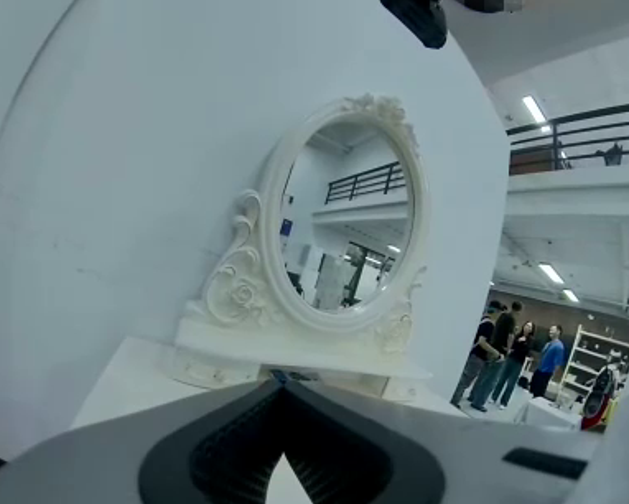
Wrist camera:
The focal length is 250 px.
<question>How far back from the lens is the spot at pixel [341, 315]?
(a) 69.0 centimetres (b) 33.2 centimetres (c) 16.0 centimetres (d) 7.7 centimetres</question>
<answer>a</answer>
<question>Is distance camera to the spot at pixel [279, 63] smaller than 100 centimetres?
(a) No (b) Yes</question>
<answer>b</answer>
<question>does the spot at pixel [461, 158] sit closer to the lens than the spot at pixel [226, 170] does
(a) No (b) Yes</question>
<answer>a</answer>
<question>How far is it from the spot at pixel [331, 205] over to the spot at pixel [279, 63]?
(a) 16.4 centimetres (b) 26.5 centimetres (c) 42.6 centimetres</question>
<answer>c</answer>
